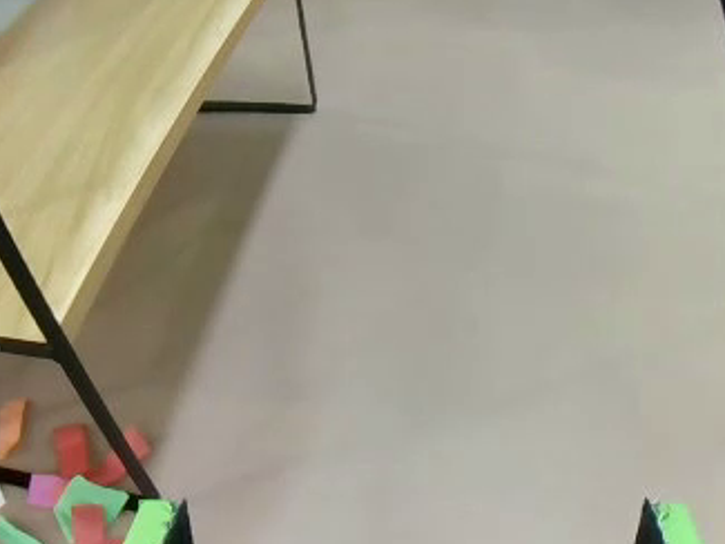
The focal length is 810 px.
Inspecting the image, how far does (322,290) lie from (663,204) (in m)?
0.272

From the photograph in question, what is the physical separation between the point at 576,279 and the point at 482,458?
158mm

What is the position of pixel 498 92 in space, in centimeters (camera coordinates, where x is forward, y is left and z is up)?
(72.0, -12.3, 16.4)

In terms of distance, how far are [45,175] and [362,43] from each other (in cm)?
44.5

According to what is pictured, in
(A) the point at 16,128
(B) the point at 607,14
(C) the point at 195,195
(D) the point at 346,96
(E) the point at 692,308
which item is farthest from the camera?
(B) the point at 607,14

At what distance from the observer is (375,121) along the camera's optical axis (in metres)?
0.705

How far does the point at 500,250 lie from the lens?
58.2 cm

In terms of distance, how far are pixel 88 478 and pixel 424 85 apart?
0.459 m

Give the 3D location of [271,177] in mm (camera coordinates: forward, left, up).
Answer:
(668, 76, 79)

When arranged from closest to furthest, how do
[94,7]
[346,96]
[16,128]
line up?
[16,128] < [94,7] < [346,96]

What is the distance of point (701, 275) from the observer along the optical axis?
0.547 metres

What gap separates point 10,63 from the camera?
0.534 meters

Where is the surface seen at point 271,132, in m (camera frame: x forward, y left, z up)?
(0.710, 0.082, 0.124)

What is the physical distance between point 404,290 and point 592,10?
441 millimetres

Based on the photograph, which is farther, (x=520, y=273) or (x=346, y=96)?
(x=346, y=96)

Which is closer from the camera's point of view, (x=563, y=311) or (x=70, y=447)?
(x=70, y=447)

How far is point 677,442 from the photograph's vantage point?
1.503ft

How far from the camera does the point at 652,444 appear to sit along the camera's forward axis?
0.458 m

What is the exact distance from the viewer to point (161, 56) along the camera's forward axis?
0.509 meters

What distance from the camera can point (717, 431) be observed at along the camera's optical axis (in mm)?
460

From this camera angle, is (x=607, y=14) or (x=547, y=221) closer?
(x=547, y=221)

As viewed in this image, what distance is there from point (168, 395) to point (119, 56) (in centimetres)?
22.9

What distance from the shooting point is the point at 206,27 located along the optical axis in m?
0.531
